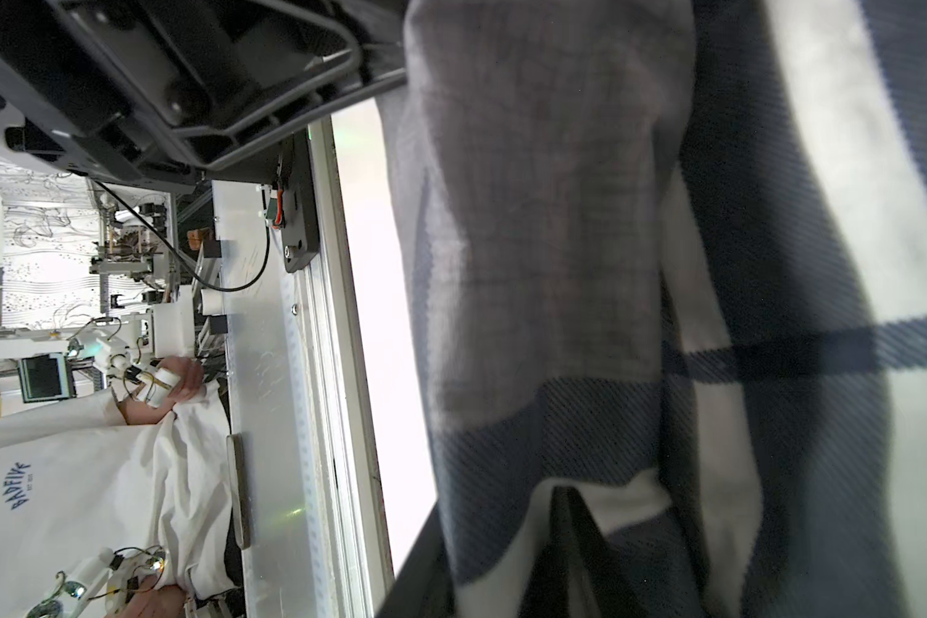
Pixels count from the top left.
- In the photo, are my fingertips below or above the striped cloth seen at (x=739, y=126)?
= below
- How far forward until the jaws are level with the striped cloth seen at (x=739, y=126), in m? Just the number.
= 0.032
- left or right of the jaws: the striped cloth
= right
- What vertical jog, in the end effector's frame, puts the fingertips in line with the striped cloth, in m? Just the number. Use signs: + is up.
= +0.074
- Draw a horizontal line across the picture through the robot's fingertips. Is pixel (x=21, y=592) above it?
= no
